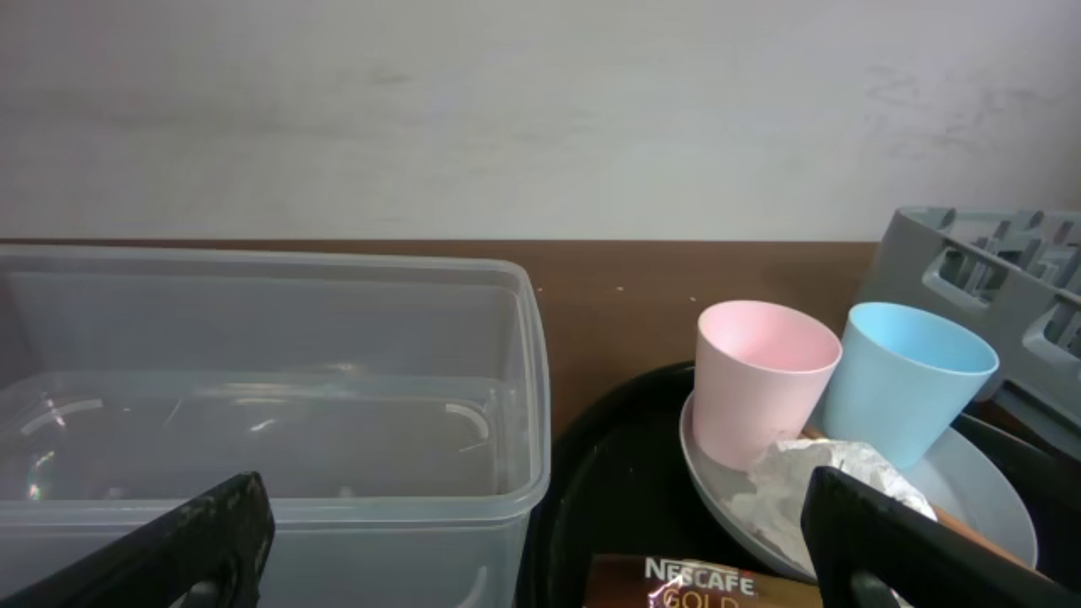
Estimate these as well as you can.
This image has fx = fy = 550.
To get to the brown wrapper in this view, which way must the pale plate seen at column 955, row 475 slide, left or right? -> Left
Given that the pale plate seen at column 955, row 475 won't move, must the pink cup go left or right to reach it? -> Right
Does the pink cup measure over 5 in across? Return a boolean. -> False
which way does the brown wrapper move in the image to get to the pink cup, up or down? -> Up
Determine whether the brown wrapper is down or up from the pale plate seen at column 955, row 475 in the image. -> Down
